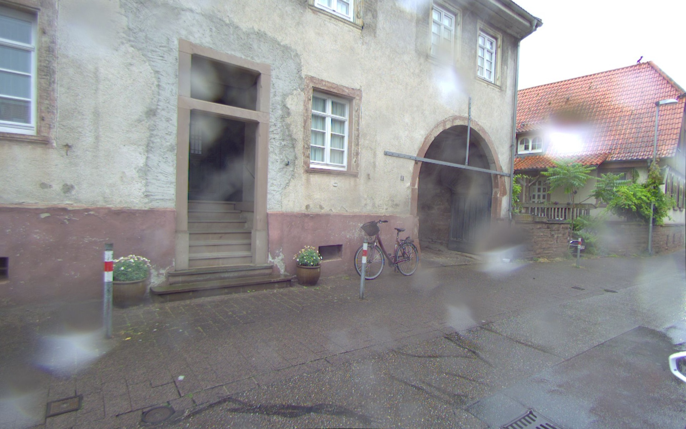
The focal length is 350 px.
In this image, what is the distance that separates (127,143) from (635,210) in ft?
62.8

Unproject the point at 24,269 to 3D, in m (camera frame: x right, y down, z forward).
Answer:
(-3.90, 0.61, 4.27)

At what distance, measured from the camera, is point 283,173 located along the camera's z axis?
639 cm

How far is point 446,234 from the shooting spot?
40.8ft

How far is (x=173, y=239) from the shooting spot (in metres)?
5.32

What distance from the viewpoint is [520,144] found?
836 inches

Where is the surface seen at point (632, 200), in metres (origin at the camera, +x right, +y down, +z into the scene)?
(11.97, -0.67, 14.68)

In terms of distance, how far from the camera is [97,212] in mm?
4607

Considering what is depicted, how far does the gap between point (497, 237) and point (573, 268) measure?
6.95 ft

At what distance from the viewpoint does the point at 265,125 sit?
619cm

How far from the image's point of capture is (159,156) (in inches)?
203

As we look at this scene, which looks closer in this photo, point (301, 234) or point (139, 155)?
point (139, 155)

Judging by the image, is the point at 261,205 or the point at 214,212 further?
the point at 214,212

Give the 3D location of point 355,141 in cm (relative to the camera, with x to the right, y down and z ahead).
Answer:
(20, -151, 733)

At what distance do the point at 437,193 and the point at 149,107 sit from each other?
9.87 m

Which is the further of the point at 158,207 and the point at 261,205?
the point at 261,205

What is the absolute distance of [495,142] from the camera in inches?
418

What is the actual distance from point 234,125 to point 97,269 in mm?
4736

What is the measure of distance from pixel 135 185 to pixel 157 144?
0.64 m

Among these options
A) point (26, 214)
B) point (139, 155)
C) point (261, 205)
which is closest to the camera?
point (26, 214)

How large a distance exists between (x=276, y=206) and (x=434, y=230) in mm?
7924

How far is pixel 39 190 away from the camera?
14.3 feet

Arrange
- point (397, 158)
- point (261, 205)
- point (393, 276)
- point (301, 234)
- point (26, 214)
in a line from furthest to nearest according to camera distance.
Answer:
point (397, 158) > point (393, 276) > point (301, 234) > point (261, 205) > point (26, 214)
